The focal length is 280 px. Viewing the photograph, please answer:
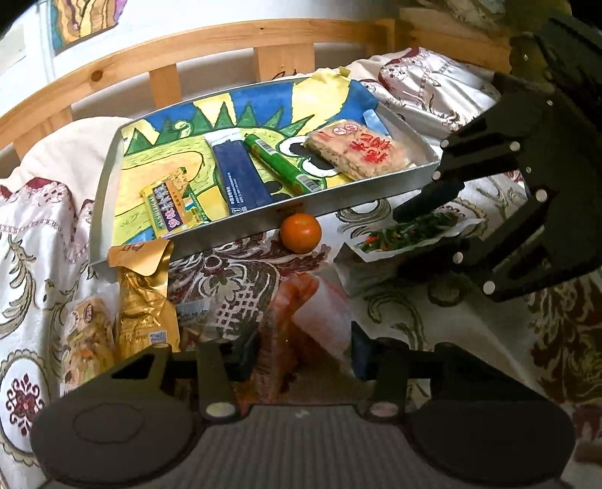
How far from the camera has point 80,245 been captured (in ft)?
0.765

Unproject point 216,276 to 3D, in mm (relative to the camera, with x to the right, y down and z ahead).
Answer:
(-67, 11, 206)

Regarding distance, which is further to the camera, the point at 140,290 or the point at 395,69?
the point at 395,69

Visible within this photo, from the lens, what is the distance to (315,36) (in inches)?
16.02

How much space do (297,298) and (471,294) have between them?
0.377 feet

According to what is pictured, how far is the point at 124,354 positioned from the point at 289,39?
53.3 centimetres

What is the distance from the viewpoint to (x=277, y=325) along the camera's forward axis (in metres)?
0.125

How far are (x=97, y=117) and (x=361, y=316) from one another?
0.452 metres

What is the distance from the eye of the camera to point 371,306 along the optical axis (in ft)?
0.613

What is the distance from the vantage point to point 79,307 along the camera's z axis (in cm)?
15.9

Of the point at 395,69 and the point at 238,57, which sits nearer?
the point at 395,69

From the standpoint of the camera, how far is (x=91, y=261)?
0.194 m

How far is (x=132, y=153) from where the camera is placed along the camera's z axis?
1.039ft

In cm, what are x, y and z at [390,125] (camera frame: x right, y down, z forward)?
(11.0, -17.2, 31.1)

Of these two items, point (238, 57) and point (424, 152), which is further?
point (238, 57)

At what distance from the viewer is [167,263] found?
0.592 ft

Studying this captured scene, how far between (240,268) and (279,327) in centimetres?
9.7

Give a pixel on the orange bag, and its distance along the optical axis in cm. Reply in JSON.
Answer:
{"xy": [297, 319], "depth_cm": 12.3}
